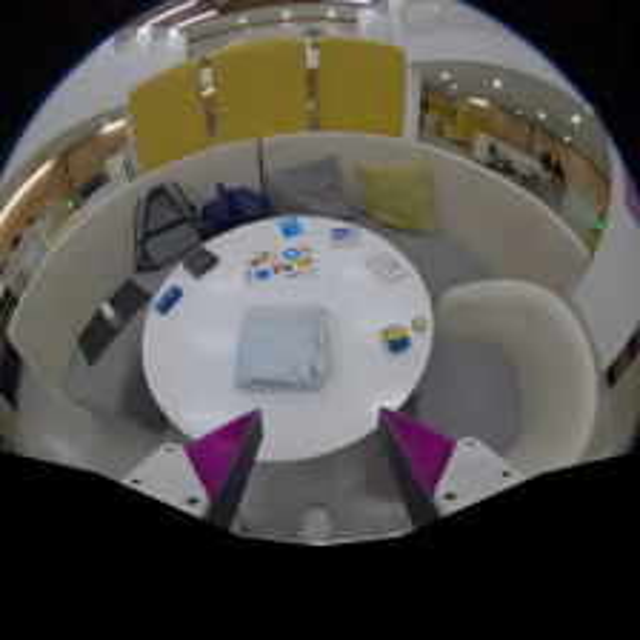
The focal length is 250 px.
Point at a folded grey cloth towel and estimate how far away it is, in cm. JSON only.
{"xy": [284, 350], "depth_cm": 51.4}
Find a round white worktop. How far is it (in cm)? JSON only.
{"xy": [201, 358], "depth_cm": 54.6}
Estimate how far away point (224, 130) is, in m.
1.079
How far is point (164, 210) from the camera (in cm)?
108.9
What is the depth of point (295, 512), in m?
0.830
